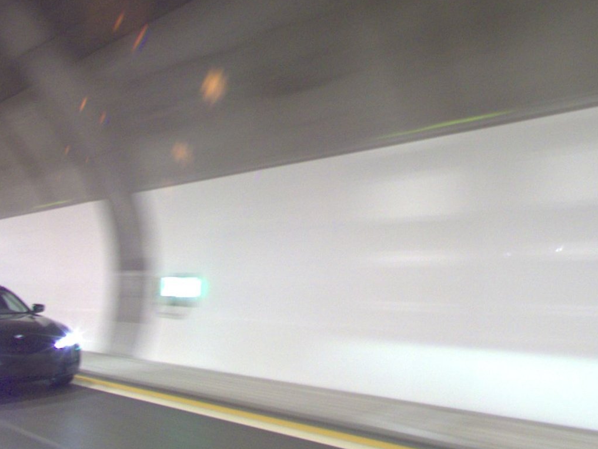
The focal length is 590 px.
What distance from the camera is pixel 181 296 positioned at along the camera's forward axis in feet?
33.4

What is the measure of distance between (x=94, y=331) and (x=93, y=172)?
3.14 metres

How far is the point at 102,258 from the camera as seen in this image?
1239cm

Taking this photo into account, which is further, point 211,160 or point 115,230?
point 115,230

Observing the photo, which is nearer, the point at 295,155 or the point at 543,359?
the point at 543,359

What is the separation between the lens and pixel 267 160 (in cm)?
854

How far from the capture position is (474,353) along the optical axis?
626cm

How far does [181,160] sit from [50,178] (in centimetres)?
467

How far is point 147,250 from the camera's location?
441 inches

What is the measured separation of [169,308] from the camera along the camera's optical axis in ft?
34.5

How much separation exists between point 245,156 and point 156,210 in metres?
2.70

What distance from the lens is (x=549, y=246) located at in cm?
588

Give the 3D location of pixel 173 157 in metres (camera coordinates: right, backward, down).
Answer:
(-2.05, -9.94, -1.06)

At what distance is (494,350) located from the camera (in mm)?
6101

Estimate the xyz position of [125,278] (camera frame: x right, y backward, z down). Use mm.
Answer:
(-3390, -11747, 1051)

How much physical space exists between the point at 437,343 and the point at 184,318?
499 centimetres

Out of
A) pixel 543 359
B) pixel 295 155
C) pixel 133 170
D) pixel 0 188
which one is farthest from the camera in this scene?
pixel 0 188

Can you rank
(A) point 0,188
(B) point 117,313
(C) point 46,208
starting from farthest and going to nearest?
(A) point 0,188 → (C) point 46,208 → (B) point 117,313

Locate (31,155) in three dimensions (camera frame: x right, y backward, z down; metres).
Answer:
(-5.62, -12.93, -1.40)

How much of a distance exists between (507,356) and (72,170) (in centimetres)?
952

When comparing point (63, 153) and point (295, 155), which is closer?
point (295, 155)

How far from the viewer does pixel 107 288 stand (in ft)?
40.1

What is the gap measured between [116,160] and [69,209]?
2.59m
